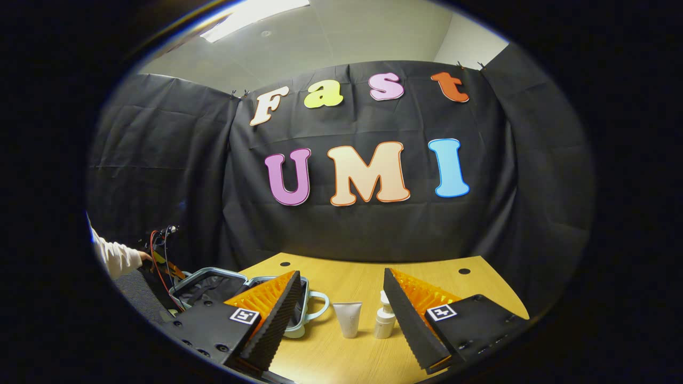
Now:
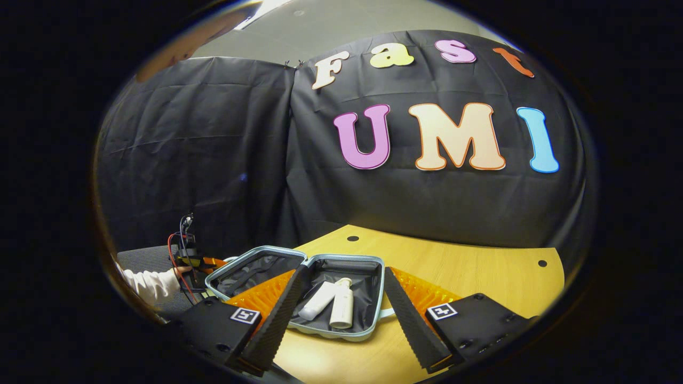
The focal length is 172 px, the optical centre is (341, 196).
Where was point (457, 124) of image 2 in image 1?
[367, 164]
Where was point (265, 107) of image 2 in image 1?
[208, 142]
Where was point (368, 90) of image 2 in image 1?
[297, 132]
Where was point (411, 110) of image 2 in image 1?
[329, 152]
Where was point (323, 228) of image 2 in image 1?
[259, 255]
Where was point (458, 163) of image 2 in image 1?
[366, 198]
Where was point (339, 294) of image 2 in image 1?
hidden
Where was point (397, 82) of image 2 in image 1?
[322, 124]
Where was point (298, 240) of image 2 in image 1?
[238, 266]
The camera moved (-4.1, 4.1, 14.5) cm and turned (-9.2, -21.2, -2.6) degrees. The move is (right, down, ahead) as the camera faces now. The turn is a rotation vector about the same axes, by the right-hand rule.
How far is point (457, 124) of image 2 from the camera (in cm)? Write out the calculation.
Same point in image 1: (367, 164)
Lens distortion: too large to triangulate
Estimated depth ≈ 49.7 cm
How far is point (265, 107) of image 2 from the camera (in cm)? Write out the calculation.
Same point in image 1: (208, 142)
Lens distortion: too large to triangulate
Estimated depth ≈ 84.9 cm
